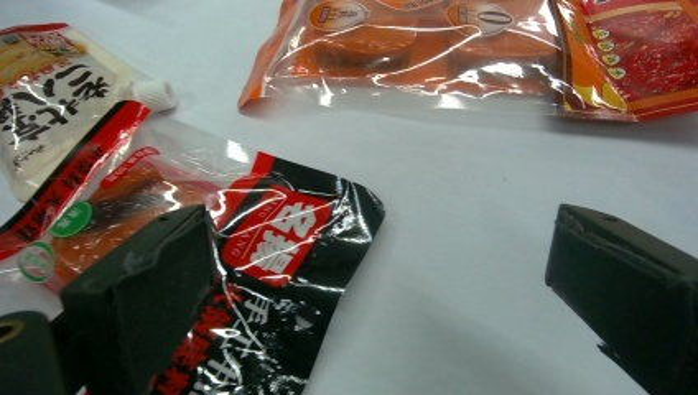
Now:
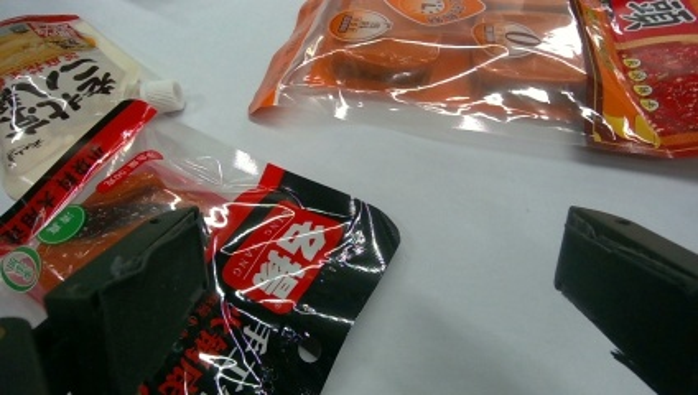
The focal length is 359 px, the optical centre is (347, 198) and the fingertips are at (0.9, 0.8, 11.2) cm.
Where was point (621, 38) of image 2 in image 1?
[590, 10]
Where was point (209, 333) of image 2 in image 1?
[214, 308]
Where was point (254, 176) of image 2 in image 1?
[246, 165]
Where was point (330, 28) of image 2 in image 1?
[310, 20]
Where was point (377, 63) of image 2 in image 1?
[357, 50]
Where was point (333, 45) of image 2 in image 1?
[314, 35]
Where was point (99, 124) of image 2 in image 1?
[97, 125]
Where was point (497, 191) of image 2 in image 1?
[475, 164]
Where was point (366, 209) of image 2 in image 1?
[352, 188]
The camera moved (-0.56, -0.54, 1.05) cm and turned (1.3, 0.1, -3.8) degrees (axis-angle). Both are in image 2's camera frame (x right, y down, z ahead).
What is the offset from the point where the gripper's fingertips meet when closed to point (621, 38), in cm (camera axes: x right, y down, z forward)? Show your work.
Match in image 1: (590, 10)
Lens distortion: small
Corrected for the turn = (590, 10) rotated by (-1.3, -0.1, 3.8) degrees = (598, 37)
Disparity in x = 598 - 621 = -23 px
Pixels from centre = 598 - 347 = 251 px
Depth = (focal length × move right - pixels from centre × move ahead) / disparity = (359 × (-0.56) - 251 × 1.05) / (-23) = (-201.04 - 263.55) / (-23) = -464.59 / (-23) = 20.2 cm
Right of the camera ≈ 15.6 cm
Down from the camera ≈ -9.1 cm
From the fingertips = (right, down, depth) - fingertips = (15.6, -9.1, 20.2) - (0.9, 0.8, 11.2) = (14.7, -9.9, 9.0) cm
Is that point where the fingertips would close? no
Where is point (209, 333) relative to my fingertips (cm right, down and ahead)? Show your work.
Match in image 1: (214, 308)
Lens distortion: small
Corrected for the turn = (214, 308) rotated by (-1.3, -0.1, 3.8) degrees = (205, 308)
Disparity in y = 308 - 333 = -25 px
Pixels from centre = 308 - 198 = 110 px
Depth = (focal length × move down - pixels from centre × move ahead) / disparity = (359 × (-0.54) - 110 × 1.05) / (-25) = (-193.86 - 115.5) / (-25) = -309.36 / (-25) = 12.4 cm
Right of the camera = (x - centre x) × depth / focal length = (209 - 347) × 12.4 / 359 = -4.8 cm
Down from the camera = (y - centre y) × depth / focal length = (333 - 198) × 12.4 / 359 = 4.7 cm
From the fingertips = (right, down, depth) - fingertips = (-4.8, 4.7, 12.4) - (0.9, 0.8, 11.2) = (-5.7, 3.9, 1.2) cm
Is that point where the fingertips would close? no
